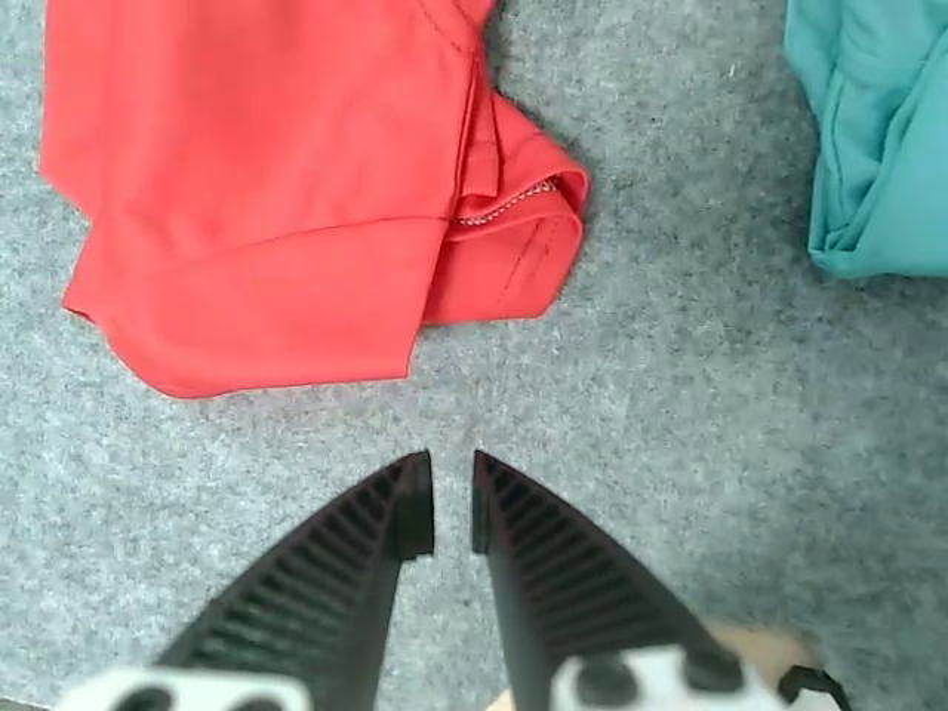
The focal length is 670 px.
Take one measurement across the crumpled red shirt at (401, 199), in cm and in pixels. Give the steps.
Physical size ≈ 19.6 cm
Endpoints: (68, 199), (585, 199)
Size in the image = 585 - 68 = 517 px
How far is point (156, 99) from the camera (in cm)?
20.7
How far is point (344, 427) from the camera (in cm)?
25.6
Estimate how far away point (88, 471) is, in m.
0.276
